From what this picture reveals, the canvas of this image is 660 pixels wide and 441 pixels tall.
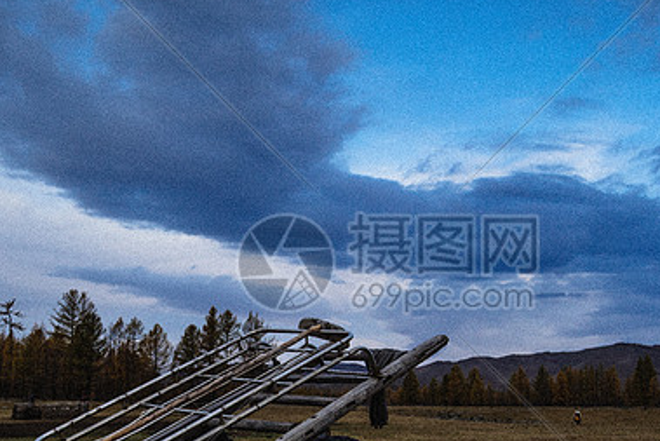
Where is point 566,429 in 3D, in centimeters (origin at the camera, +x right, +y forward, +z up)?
(1732, 4895, -1539)

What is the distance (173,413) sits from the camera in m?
7.64

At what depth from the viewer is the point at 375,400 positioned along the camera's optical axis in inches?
300

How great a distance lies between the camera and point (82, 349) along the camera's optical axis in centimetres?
7923

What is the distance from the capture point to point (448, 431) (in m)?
40.8

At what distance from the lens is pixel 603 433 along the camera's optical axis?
44.1m

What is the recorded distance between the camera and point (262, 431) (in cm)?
732

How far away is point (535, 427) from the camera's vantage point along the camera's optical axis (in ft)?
160

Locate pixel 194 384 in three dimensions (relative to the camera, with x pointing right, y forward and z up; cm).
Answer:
(-172, 915, -217)

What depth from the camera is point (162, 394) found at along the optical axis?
8.27m

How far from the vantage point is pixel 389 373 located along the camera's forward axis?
7387mm

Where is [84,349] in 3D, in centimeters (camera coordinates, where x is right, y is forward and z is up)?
(-2667, 7928, -1468)
